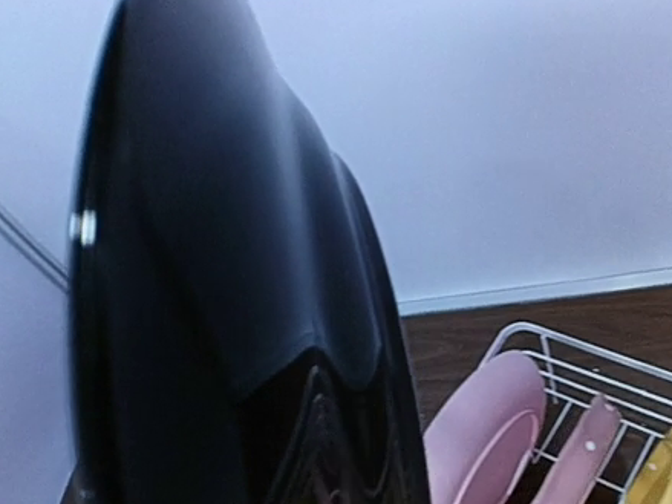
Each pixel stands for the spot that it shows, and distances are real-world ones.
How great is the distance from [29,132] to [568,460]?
0.75 metres

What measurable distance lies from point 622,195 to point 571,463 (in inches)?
12.76

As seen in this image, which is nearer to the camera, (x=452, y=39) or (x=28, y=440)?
(x=452, y=39)

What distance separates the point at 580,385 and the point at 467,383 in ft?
0.75

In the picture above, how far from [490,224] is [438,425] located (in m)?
0.31

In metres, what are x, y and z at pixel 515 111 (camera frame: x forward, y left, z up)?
(0.449, -0.163, 0.132)

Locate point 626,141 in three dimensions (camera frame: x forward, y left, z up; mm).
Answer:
(430, -272, 107)

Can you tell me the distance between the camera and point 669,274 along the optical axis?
0.51 meters

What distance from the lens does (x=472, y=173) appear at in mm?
516

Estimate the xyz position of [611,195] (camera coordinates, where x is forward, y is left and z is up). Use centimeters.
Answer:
(48.1, -28.2, 6.1)

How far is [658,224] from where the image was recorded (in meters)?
0.49

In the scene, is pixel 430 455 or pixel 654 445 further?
pixel 654 445

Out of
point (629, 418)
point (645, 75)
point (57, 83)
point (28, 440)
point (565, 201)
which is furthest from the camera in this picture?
point (28, 440)

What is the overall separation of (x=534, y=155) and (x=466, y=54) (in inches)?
4.94

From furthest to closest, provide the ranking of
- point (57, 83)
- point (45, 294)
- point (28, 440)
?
point (45, 294)
point (28, 440)
point (57, 83)

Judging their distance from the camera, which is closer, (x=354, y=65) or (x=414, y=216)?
(x=354, y=65)

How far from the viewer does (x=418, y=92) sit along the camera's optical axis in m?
0.47

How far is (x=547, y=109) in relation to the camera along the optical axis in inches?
17.18

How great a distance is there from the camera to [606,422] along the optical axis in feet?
0.94

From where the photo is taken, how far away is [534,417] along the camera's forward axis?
375 mm

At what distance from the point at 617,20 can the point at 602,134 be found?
0.12m

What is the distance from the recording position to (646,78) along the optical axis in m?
0.38

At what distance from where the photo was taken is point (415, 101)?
0.47 m
